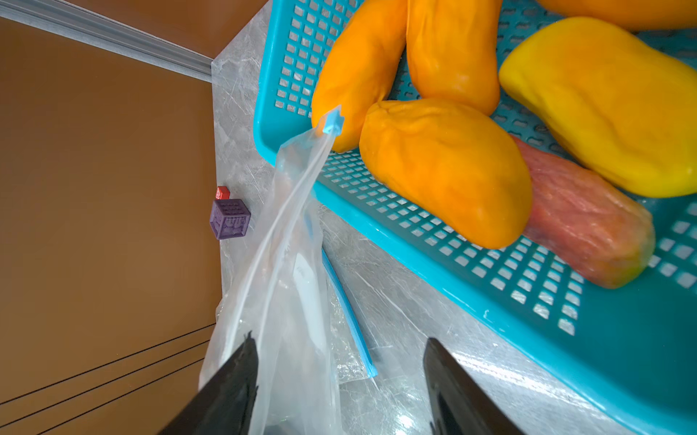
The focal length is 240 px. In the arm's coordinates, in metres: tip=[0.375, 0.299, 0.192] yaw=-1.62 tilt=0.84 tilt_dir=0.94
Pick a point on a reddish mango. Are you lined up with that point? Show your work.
Reddish mango: at (585, 218)
Where the gripper would land if it went straight down: (474, 266)
Gap right in the image ~ 0.069 m
Gap up in the image ~ 0.046 m
Image right, in the arm's axes = (cos(yaw), sin(yaw)) = (cos(-1.62), sin(-1.62)) = (-0.049, -0.999)
Image up, in the arm's axes = (-sin(yaw), cos(yaw)) = (0.999, -0.049)
Move = gap right * image right + gap up * image up = 0.069 * (-0.049, -0.999) + 0.046 * (0.999, -0.049) = (0.043, -0.071) m
Target = tip + move = (0.375, 0.299) + (0.043, -0.071) = (0.418, 0.228) m
Distance to move = sqrt(0.043**2 + (-0.071)**2) = 0.083 m
Lined up (within 0.02 m)? 0.083 >= 0.02, so no
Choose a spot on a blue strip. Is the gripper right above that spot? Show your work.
Blue strip: at (345, 301)
Where the gripper would land if it went straight down: (474, 266)
Gap right in the image ~ -0.152 m
Gap up in the image ~ -0.069 m
Image right, in the arm's axes = (cos(yaw), sin(yaw)) = (cos(-1.62), sin(-1.62)) = (-0.049, -0.999)
Image up, in the arm's axes = (-sin(yaw), cos(yaw)) = (0.999, -0.049)
Move = gap right * image right + gap up * image up = -0.152 * (-0.049, -0.999) + (-0.069) * (0.999, -0.049) = (-0.061, 0.155) m
Target = tip + move = (0.375, 0.299) + (-0.061, 0.155) = (0.314, 0.454) m
Distance to move = sqrt((-0.061)**2 + 0.155**2) = 0.167 m
Lined up (within 0.02 m)? 0.167 >= 0.02, so no
